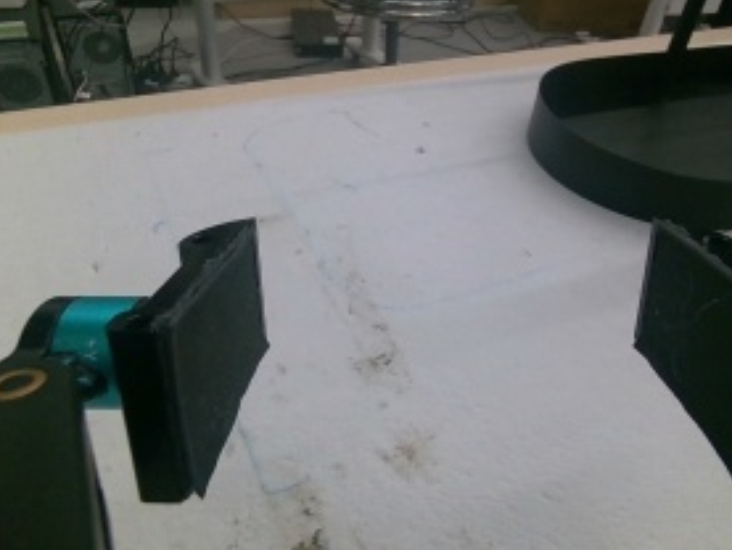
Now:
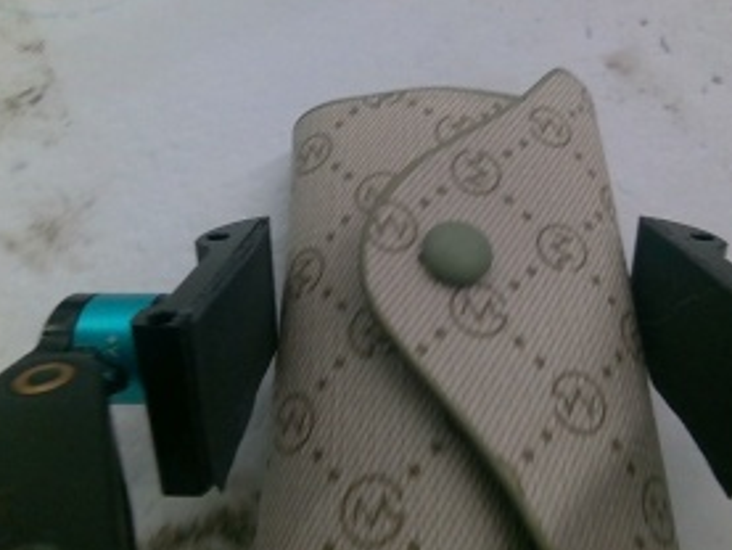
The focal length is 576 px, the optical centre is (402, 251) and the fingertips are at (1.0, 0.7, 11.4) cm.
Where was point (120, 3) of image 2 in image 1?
[431, 305]
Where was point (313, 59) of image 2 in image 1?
[559, 357]
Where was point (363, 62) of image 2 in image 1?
[592, 363]
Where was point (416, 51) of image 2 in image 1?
[629, 359]
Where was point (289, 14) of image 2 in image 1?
[538, 324]
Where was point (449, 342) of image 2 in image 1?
out of view
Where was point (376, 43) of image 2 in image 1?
[599, 351]
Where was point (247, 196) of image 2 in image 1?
[534, 447]
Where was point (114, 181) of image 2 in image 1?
[445, 423]
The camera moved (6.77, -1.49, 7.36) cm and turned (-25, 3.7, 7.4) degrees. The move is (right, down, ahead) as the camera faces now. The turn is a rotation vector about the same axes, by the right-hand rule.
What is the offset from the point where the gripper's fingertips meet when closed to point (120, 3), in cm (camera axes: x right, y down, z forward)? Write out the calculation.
Match in image 1: (431, 305)
Lens distortion: small
With the camera's turn undone = (431, 305) rotated by (25, -3.7, -7.4) degrees = (384, 44)
Shift in x = 384 - 120 = 264 px
Pixels from centre = 384 - 402 = -18 px
Depth = (focal length · move right - pixels from centre · move ahead) / shift = (576 · 6.77 - (-18) · 7.36) / 264 = (3899.52 - (-132.48)) / 264 = 4032 / 264 = 15.3 cm
Right of the camera = (x - centre x) · depth / focal length = (120 - 402) · 15.3 / 576 = -7.5 cm
Down from the camera = (y - centre y) · depth / focal length = (3 - 251) · 15.3 / 576 = -6.6 cm
From the fingertips = (right, down, depth) - fingertips = (-7.5, -6.6, 15.3) - (1.0, 0.7, 11.4) = (-8.5, -7.3, 3.9) cm
Would the fingertips close on that exact spot? no
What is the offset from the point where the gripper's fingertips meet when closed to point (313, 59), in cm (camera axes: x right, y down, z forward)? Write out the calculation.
Match in image 1: (559, 357)
Lens distortion: small
With the camera's turn undone = (559, 357) rotated by (25, -3.7, -7.4) degrees = (518, 83)
Shift in x = 518 - 313 = 205 px
Pixels from centre = 518 - 402 = 116 px
Depth = (focal length · move right - pixels from centre · move ahead) / shift = (576 · 6.77 - 116 · 7.36) / 205 = (3899.52 - 853.76) / 205 = 3045.76 / 205 = 14.9 cm
Right of the camera = (x - centre x) · depth / focal length = (313 - 402) · 14.9 / 576 = -2.3 cm
Down from the camera = (y - centre y) · depth / focal length = (59 - 251) · 14.9 / 576 = -5.0 cm
From the fingertips = (right, down, depth) - fingertips = (-2.3, -5.0, 14.9) - (1.0, 0.7, 11.4) = (-3.3, -5.7, 3.5) cm
Would the fingertips close on that exact spot? no
